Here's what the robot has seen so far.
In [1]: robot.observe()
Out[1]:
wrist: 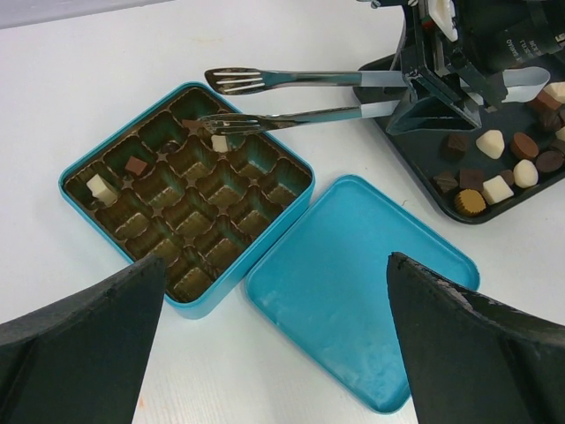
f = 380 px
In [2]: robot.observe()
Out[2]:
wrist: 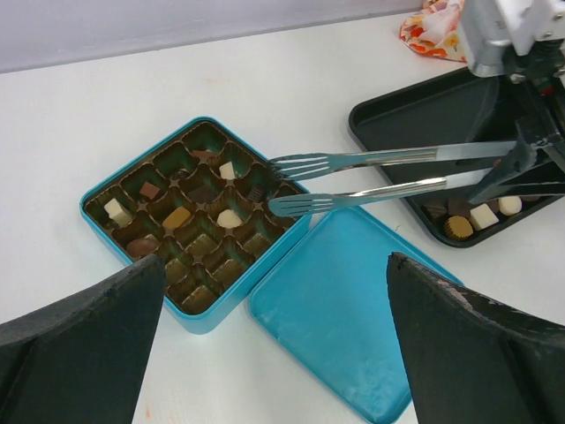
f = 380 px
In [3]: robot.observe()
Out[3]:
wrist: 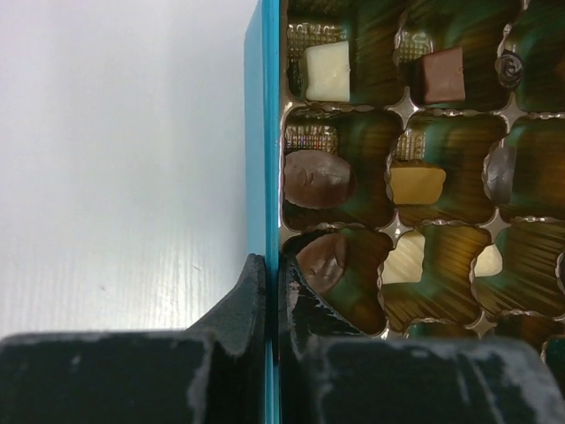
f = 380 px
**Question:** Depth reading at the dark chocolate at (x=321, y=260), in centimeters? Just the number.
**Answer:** 16.4

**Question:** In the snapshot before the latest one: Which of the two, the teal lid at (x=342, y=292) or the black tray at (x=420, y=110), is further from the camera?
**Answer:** black tray

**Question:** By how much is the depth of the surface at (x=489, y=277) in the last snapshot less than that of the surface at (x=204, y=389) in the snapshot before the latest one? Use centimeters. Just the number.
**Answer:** 17.1

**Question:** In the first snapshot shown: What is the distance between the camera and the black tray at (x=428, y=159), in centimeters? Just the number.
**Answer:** 45.6

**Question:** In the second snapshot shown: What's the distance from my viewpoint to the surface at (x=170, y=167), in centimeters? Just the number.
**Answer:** 44.3

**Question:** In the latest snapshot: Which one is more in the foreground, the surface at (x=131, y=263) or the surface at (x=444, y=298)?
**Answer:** surface at (x=444, y=298)

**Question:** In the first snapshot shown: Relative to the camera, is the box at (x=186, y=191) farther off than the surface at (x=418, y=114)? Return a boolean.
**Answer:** true

